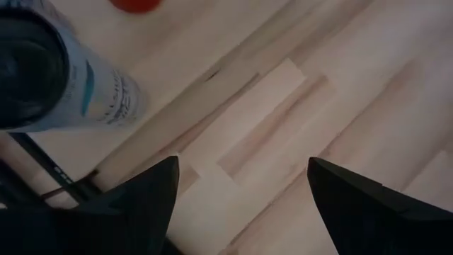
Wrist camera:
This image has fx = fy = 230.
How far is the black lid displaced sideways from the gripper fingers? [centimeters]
left 9.8

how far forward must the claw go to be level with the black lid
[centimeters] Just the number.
1.0

